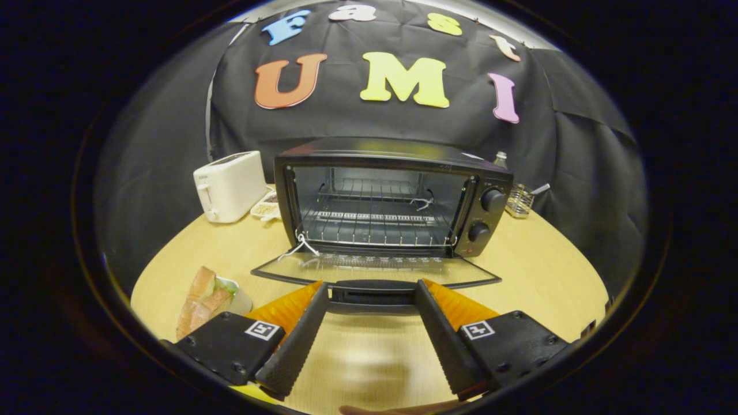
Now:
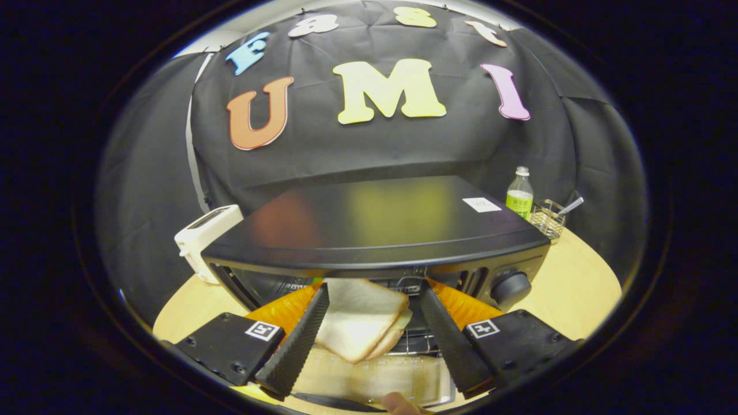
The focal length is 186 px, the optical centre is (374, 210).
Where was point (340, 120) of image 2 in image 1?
[361, 96]
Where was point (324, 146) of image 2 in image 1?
[344, 114]
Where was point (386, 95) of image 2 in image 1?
[403, 83]
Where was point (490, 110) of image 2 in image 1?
[486, 110]
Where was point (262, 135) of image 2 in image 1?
[288, 97]
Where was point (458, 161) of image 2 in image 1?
[452, 143]
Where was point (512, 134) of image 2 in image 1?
[500, 132]
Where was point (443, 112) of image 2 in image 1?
[446, 104]
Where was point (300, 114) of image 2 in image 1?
[326, 86]
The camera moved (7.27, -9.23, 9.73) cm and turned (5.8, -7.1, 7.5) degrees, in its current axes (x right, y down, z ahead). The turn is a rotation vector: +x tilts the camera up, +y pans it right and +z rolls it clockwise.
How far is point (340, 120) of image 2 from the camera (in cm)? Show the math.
Same point in image 1: (361, 96)
Lens distortion: too large to triangulate
Depth ~ 50.0 cm
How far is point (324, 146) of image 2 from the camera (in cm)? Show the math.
Same point in image 1: (344, 114)
Lens distortion: too large to triangulate
Depth ~ 52.3 cm
